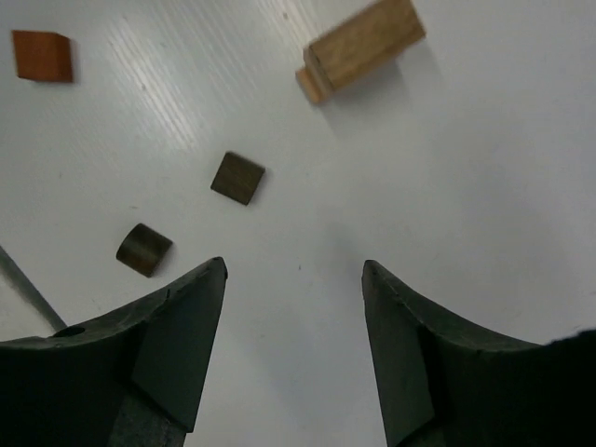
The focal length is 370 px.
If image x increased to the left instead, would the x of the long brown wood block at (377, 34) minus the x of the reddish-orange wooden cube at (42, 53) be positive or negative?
Negative.
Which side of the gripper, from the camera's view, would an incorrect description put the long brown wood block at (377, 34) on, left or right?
Left.
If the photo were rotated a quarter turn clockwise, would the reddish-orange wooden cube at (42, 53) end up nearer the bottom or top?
Top.
